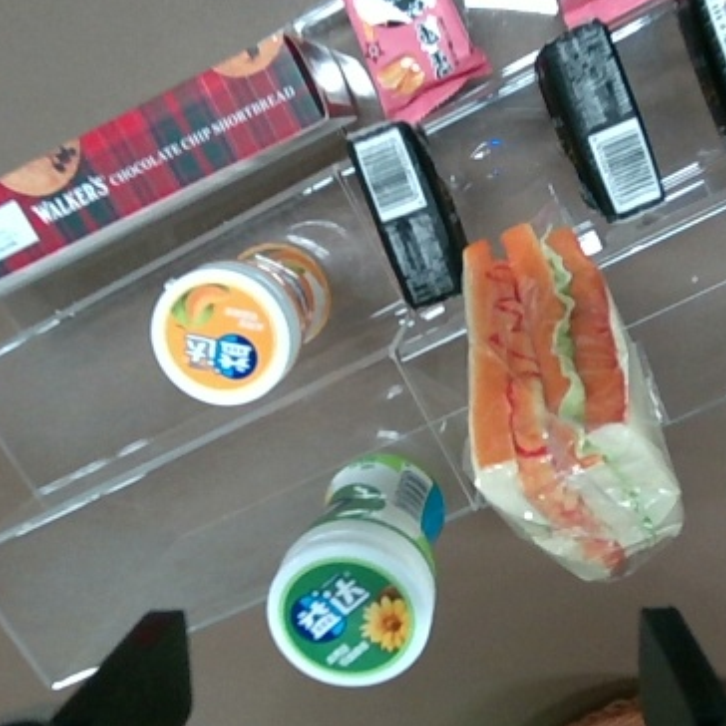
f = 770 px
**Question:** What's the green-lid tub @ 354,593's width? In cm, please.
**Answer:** ~5.1 centimetres.

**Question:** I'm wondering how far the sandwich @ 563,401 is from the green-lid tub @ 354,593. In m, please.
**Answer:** ~0.097 metres.

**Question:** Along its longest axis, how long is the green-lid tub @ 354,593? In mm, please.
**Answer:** ~90 millimetres.

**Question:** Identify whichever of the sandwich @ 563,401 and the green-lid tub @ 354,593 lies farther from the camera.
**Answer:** The green-lid tub.

